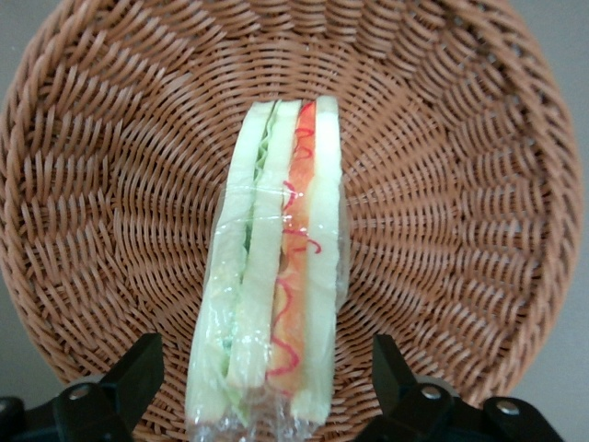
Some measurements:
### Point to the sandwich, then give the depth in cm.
<275, 275>, 13.0 cm

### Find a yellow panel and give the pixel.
This image doesn't seem to have a yellow panel in it.

